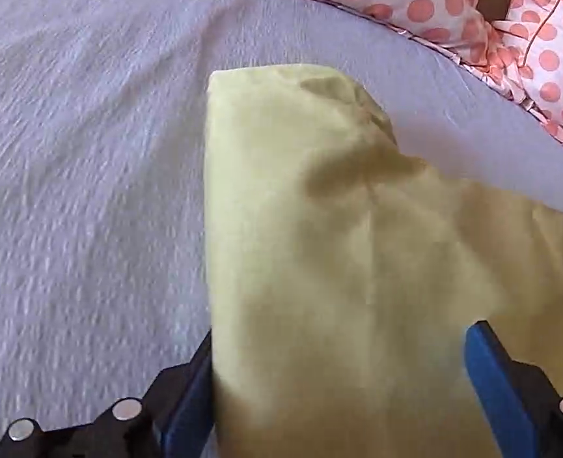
Going by depth from the camera, is the spot at (531,139) the nearer one relative to the spot at (226,251)? Reply YES or NO.
NO
Compute the depth of the spot at (49,129) in camera coordinates.
About 136 millimeters from the camera.
Of the spot at (52,227) and the spot at (84,148), which has the smaller depth?
Pretty sure it's the spot at (52,227).
